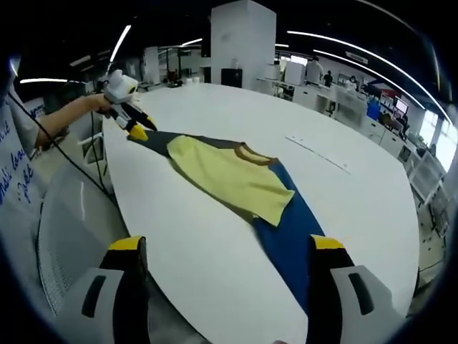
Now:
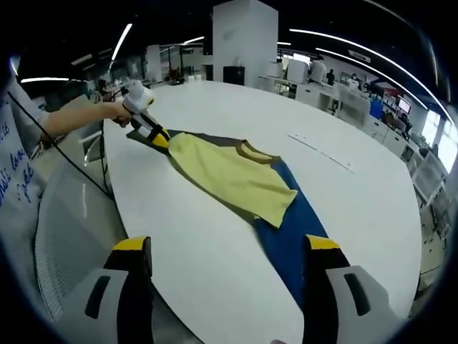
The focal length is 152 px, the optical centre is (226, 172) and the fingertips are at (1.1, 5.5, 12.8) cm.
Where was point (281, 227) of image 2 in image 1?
[279, 225]
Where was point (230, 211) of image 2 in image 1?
[229, 211]
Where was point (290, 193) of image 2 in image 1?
[288, 193]
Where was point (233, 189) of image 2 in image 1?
[232, 190]
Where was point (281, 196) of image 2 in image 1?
[278, 196]
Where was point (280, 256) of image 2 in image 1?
[279, 254]
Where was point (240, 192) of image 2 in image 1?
[239, 192]
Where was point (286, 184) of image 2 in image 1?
[283, 185]
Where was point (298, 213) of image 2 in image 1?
[296, 212]
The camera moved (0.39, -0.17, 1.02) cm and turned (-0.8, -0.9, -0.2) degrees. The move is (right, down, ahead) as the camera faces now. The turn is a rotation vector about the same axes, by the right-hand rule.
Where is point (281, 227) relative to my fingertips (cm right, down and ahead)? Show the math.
In image 1: (279, 225)
Lens distortion: small
With the camera's turn undone = (279, 225) rotated by (0.8, 0.9, 0.2) degrees = (281, 223)
Shift in y = 223 - 227 = -4 px, too small to triangulate
Depth ≈ 25.0 cm
Right of the camera ≈ 9.8 cm
Down from the camera ≈ 9.9 cm
Offset = (right, down, depth) - fingertips = (9.8, 9.9, 25.0) - (1.1, 5.5, 12.8) = (8.7, 4.4, 12.2) cm
Is that point where the fingertips would close? no
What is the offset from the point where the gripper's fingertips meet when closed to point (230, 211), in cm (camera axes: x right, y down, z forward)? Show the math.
In image 1: (229, 211)
Lens distortion: small
With the camera's turn undone = (229, 211) rotated by (0.8, 0.9, 0.2) degrees = (231, 209)
Shift in y = 209 - 211 = -2 px, too small to triangulate
Depth ≈ 28.3 cm
Right of the camera ≈ 0.6 cm
Down from the camera ≈ 7.5 cm
Offset = (right, down, depth) - fingertips = (0.6, 7.5, 28.3) - (1.1, 5.5, 12.8) = (-0.5, 2.0, 15.5) cm
Is that point where the fingertips would close? no
